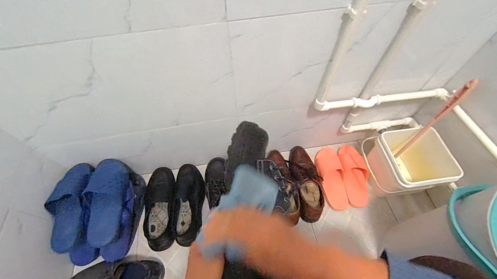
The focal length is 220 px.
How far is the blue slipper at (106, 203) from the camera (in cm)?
66.8
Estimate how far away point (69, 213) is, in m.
0.64
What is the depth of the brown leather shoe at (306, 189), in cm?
81.4
